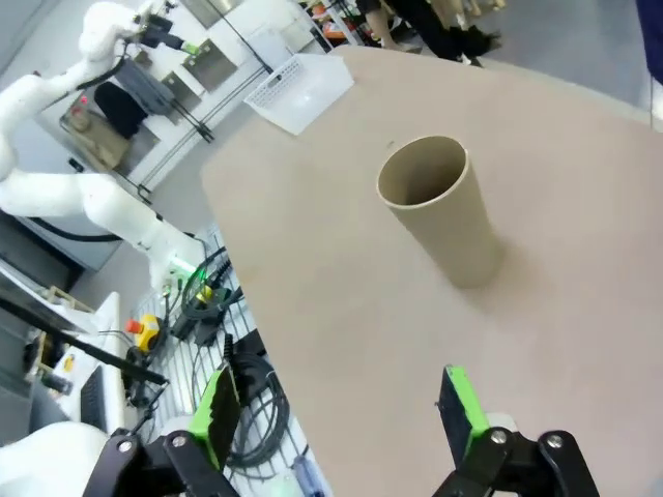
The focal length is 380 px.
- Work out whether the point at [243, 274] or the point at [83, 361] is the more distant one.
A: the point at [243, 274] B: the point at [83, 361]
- B
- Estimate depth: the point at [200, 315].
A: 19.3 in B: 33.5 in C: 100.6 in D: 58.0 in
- B
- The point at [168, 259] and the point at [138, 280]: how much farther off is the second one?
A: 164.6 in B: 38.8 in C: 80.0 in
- C
